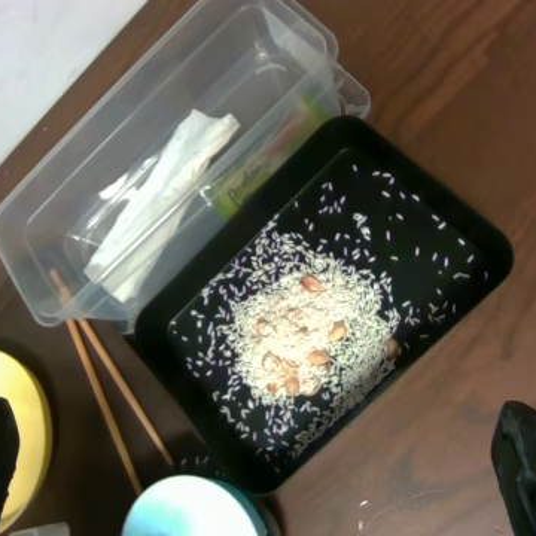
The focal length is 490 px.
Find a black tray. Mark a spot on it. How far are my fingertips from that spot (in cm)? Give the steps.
Where the fingertips would meet: pixel (247, 443), depth ≈ 9.5 cm
Black tray: pixel (442, 253), depth ≈ 38.2 cm
Forward = object depth − fingertip depth = 38.2 − 9.5 = 28.7 cm
Right of the fingertips ≈ 15.4 cm
Down from the fingertips ≈ -4.4 cm
Total distance = √(forward² + right² + down²) = √(28.7² + 15.4² + (-4.4)²) = 32.9 cm
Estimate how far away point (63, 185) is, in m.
0.507
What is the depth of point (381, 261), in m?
0.398
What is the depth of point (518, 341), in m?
0.353
